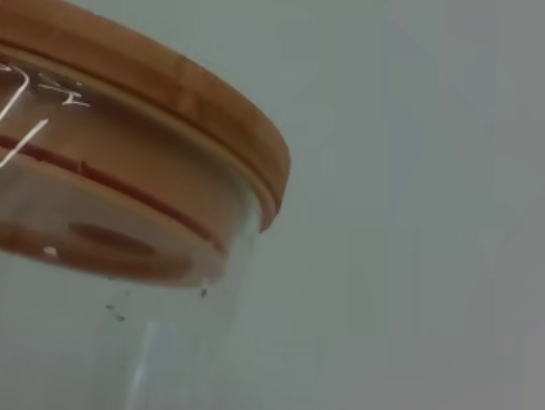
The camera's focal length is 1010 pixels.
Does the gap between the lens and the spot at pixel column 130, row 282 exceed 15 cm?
Yep

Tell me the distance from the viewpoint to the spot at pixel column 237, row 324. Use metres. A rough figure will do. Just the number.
0.39

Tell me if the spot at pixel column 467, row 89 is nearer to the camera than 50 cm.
Yep

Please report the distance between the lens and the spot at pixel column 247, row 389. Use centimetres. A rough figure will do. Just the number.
38

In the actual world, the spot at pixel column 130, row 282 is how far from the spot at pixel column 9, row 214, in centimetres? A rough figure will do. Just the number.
5

